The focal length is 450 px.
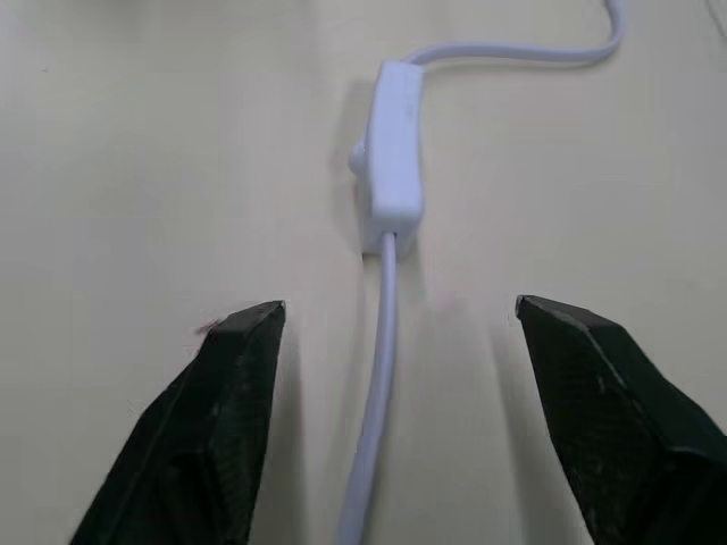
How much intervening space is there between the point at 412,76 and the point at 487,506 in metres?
0.13

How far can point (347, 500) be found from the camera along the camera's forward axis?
0.352 ft

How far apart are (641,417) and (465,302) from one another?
79 millimetres

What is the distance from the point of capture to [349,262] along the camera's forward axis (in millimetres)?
137

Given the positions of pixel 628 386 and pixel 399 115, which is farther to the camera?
pixel 399 115

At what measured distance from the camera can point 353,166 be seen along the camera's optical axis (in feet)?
0.46

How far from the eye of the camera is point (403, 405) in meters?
0.12

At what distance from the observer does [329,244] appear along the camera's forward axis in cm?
13.9

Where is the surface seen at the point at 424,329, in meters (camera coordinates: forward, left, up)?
(0.132, -0.020, -0.017)

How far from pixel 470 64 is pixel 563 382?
147 millimetres

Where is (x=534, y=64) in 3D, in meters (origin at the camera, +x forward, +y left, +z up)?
(0.191, -0.076, 0.090)

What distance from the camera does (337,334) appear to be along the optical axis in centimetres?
12.7

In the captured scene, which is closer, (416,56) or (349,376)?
(349,376)

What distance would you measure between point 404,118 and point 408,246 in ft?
0.13

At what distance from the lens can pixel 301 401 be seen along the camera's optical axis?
11.7 cm

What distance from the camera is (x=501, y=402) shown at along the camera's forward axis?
12.7 centimetres

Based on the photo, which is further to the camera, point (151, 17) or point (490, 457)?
point (151, 17)
